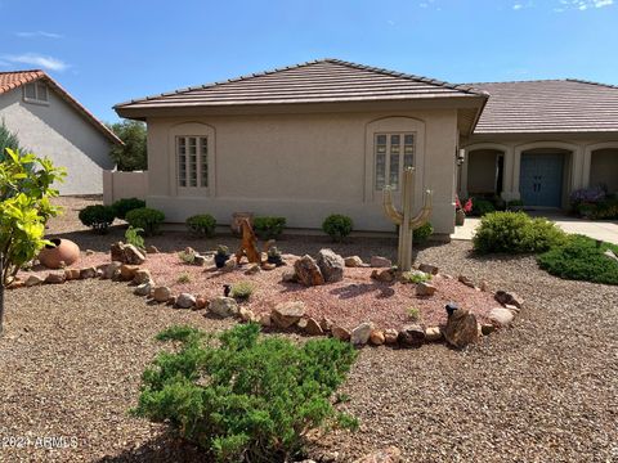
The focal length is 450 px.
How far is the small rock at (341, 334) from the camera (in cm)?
501.2
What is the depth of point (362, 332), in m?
4.891
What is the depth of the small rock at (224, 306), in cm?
576.6
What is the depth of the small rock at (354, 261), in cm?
809.8
